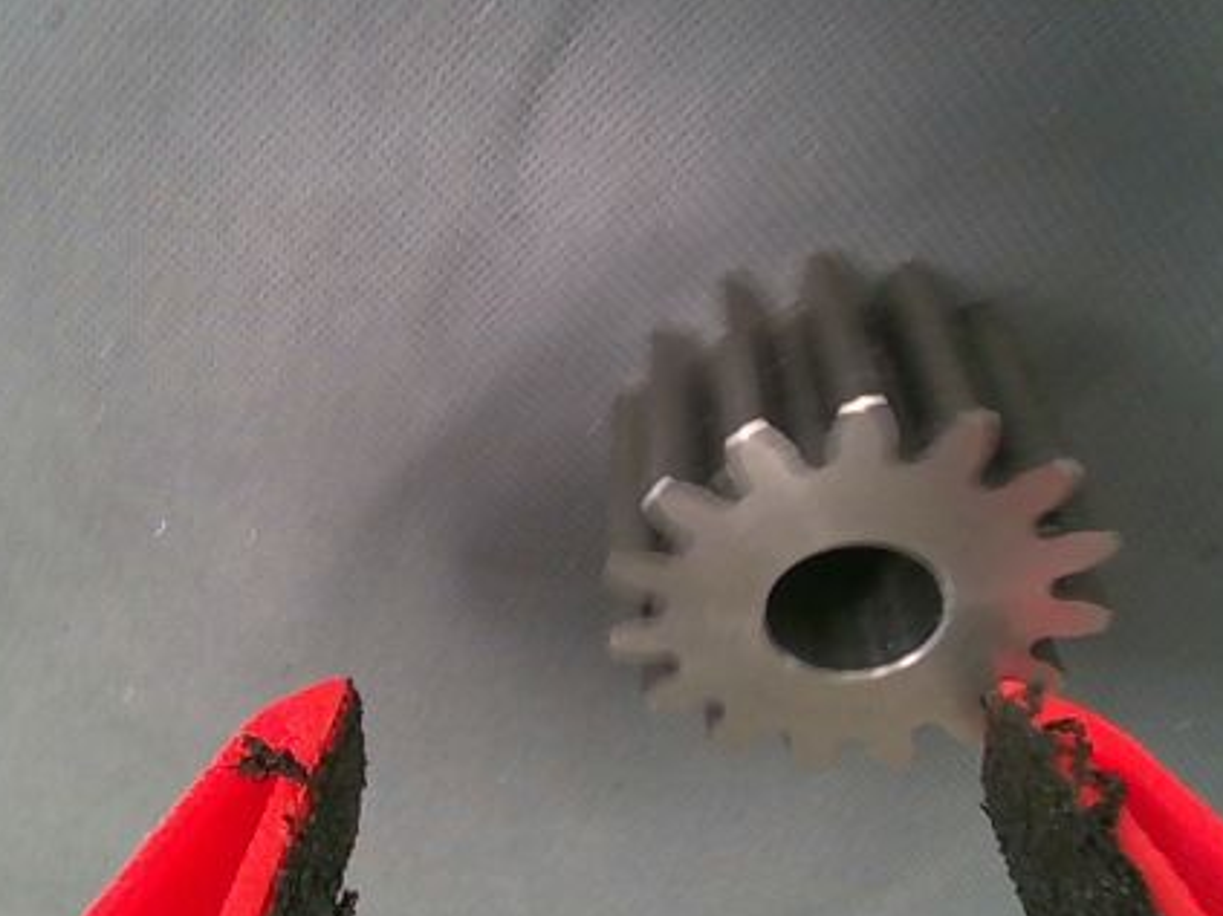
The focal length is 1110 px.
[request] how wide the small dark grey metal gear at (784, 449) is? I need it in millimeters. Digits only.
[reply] 35
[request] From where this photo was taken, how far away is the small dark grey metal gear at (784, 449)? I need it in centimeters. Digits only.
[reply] 8.0
